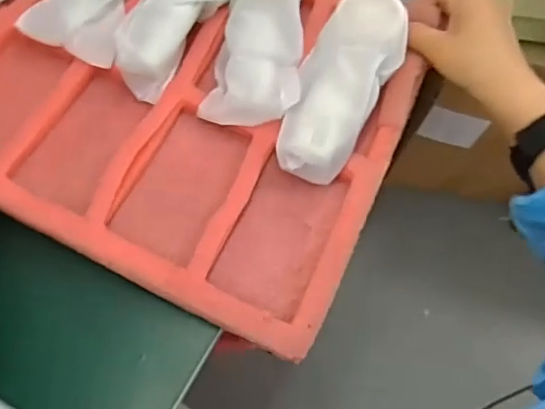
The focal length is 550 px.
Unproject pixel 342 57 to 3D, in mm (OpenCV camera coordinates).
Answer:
(56, -120, 453)

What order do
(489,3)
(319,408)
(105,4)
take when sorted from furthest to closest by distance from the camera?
(319,408), (105,4), (489,3)

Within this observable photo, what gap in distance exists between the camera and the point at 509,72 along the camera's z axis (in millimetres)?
439

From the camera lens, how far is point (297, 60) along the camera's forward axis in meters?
0.481

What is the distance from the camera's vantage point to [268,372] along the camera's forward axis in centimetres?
115.8

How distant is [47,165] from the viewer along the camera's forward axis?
1.439ft

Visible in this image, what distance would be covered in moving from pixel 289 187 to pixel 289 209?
19mm

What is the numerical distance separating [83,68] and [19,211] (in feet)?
0.490

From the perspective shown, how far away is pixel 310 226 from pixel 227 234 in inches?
2.80

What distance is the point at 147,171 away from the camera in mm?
463

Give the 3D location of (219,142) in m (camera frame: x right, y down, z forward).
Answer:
(-0.048, -0.056, 0.485)

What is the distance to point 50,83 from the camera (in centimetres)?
48.3

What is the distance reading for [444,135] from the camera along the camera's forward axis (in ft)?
3.299

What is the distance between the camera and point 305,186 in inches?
18.64

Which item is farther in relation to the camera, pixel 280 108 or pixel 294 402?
pixel 294 402

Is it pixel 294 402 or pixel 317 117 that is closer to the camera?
pixel 317 117

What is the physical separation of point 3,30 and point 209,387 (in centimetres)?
85.2

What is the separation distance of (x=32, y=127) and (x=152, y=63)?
0.118m

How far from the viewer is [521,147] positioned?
43.0 centimetres

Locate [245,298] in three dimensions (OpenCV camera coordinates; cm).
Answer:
(-2.2, 7.2, 42.9)

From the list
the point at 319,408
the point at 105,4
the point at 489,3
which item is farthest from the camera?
the point at 319,408

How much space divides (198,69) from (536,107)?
0.901 ft
